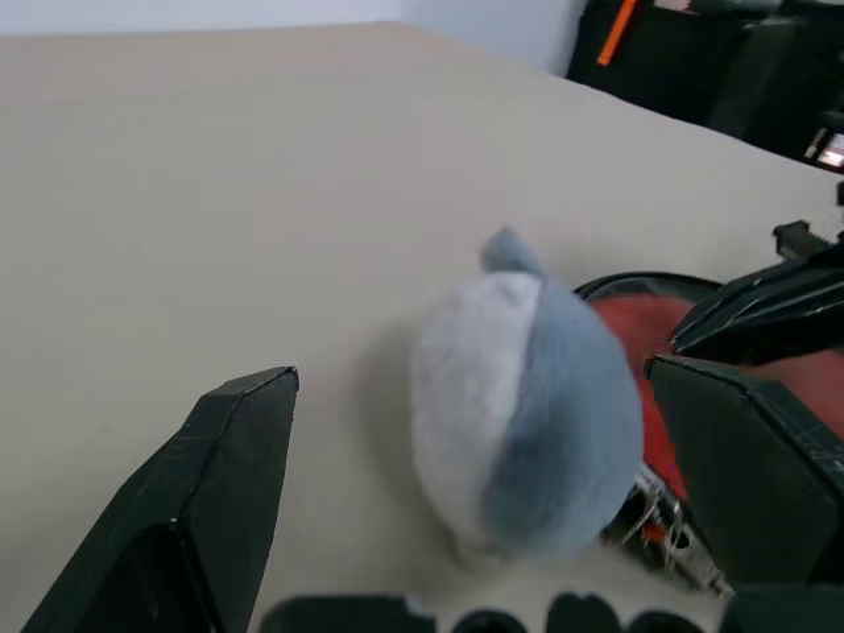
Give me the width of the grey-blue plush charm @ (529, 441), please. About 2.7 inches
